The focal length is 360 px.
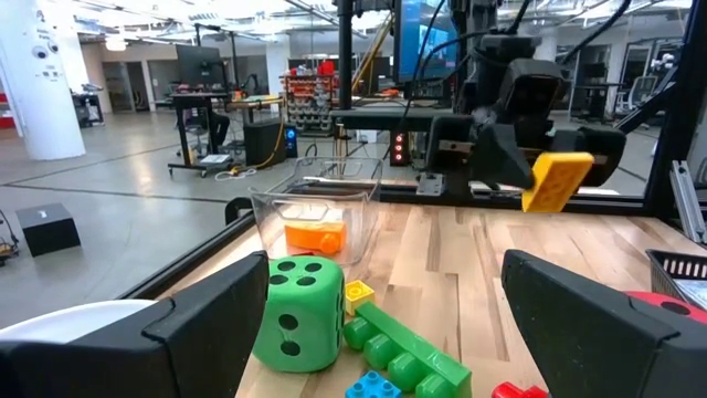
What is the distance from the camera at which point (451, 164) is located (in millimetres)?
387

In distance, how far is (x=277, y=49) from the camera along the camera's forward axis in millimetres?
4979

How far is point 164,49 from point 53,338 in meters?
6.22

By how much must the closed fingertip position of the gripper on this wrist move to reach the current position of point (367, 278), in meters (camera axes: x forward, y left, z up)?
(0.369, -0.004, -0.082)

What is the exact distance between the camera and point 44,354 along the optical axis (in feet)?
0.12

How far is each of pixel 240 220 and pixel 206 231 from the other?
2.26 meters

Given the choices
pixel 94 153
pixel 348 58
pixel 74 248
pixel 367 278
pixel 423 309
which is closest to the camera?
pixel 423 309

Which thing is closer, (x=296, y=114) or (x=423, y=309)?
(x=423, y=309)

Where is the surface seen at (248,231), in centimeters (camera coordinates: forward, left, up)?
(62.9, 19.1, -5.1)

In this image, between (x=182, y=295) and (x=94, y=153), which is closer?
(x=182, y=295)

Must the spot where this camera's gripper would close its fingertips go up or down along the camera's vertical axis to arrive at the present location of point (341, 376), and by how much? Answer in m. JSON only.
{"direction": "down", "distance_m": 0.135}

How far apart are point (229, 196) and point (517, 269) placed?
3578 mm

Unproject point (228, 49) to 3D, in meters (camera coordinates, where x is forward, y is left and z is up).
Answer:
(5.097, 1.843, 2.193)

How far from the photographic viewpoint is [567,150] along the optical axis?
1.110 feet

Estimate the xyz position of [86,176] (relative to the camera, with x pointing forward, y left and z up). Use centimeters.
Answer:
(418.1, 318.9, 30.7)

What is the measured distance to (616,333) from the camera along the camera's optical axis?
0.217ft

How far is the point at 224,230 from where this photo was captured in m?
0.60

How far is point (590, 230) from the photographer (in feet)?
1.98

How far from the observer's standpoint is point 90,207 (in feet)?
10.56

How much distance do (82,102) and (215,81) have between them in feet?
10.10

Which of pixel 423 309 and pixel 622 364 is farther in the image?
pixel 423 309

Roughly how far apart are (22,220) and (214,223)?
124.9 centimetres

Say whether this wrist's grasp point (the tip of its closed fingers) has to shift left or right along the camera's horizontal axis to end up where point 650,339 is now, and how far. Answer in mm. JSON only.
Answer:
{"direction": "right", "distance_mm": 39}

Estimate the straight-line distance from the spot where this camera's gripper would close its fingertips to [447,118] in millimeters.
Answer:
278

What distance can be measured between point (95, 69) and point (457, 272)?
6747 mm

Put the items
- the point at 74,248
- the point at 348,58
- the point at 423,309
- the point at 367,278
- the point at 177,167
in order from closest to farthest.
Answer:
the point at 423,309, the point at 367,278, the point at 348,58, the point at 74,248, the point at 177,167

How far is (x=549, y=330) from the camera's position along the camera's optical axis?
0.09m
